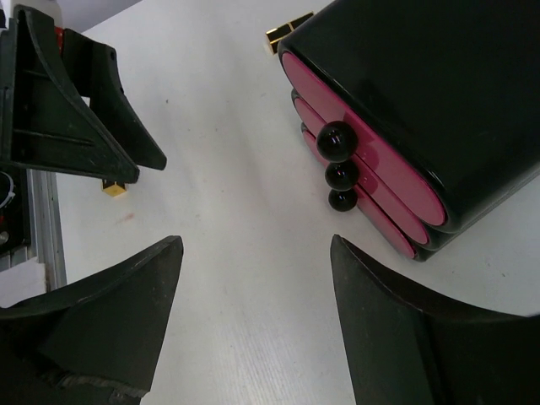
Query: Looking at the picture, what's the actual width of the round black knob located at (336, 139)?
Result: Just about 1.1 inches.
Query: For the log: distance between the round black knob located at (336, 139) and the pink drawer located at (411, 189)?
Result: Somewhere around 2.4 inches.
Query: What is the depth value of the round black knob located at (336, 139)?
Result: 9.4 inches from the camera.
